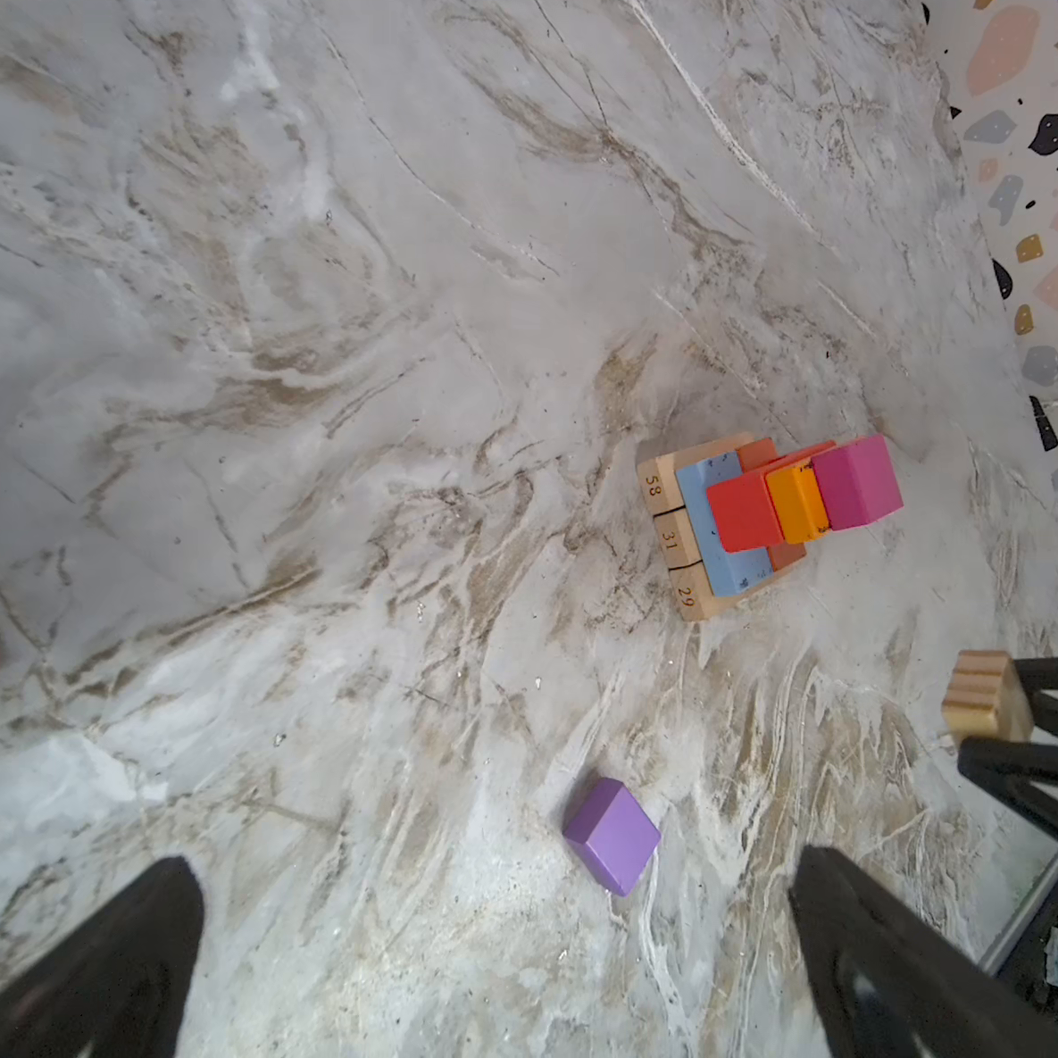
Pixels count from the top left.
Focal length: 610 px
From the camera's viewpoint, should the purple cube at pixel (610,832) be moved right or left to close the sideways gap to the magenta cube at pixel (853,471)?
Answer: Right
In 'from the camera, the purple cube at pixel (610,832) is on the ___ of the magenta cube at pixel (853,471)', which option is incorrect, right or left?
Answer: Right
Scanning the photo bottom row first and moving up, which gets encountered earlier, the purple cube at pixel (610,832) or the magenta cube at pixel (853,471)?
Answer: The purple cube
